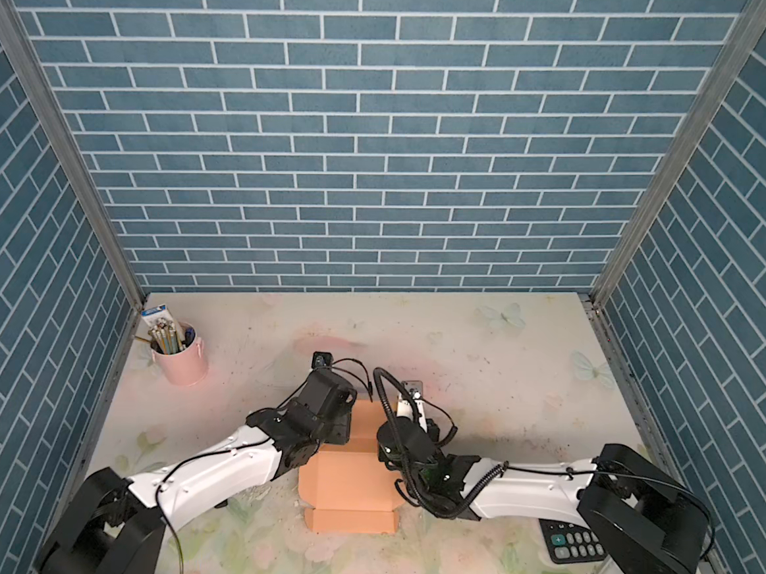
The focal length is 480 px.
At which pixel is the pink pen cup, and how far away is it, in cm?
(189, 366), 104.2 cm
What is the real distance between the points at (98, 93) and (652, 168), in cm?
109.8
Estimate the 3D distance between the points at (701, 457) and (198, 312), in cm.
112.9
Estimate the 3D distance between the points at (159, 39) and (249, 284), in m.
0.566
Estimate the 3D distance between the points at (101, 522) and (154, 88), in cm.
75.4
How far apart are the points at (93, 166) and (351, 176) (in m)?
0.528
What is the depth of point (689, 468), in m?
0.953
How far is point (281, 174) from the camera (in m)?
1.005
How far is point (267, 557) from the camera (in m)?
0.838
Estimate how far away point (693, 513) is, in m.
0.484
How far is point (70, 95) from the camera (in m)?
0.877
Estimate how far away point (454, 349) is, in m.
1.127
